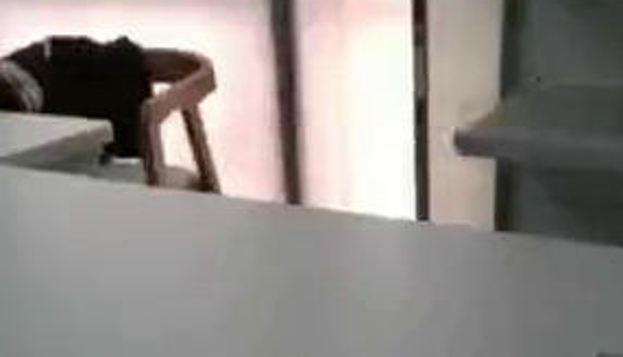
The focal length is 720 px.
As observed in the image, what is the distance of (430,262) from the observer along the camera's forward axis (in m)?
0.521

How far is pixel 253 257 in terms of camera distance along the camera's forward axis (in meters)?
0.553

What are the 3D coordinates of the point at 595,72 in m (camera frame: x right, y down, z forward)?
(0.553, -0.208, 1.351)

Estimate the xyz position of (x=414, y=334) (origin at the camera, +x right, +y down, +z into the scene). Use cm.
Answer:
(6.2, 9.3, 42.4)

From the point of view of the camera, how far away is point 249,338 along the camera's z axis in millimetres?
438

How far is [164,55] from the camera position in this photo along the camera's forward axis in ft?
6.672

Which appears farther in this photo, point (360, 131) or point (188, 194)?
point (360, 131)

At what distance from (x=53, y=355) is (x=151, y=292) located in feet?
0.281

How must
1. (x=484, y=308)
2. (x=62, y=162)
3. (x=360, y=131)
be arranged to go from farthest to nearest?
1. (x=360, y=131)
2. (x=62, y=162)
3. (x=484, y=308)

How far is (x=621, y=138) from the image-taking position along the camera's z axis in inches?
41.16

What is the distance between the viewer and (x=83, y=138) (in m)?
1.002

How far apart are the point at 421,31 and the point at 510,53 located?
466mm

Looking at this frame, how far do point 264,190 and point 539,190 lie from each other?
3.115 feet

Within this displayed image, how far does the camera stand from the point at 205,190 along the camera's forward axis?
73.10 inches

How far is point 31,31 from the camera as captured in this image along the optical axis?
8.130 ft

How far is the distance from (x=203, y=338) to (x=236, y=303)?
0.144ft

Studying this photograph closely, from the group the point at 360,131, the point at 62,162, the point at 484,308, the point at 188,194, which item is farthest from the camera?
the point at 360,131

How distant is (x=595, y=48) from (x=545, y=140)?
14.49 inches

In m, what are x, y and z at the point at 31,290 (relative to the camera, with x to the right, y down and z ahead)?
(-0.188, 0.078, 0.530)

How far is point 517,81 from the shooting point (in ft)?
4.698

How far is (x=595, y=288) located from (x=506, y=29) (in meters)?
1.042

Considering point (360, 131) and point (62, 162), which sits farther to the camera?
point (360, 131)

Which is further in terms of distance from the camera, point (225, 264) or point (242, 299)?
point (225, 264)
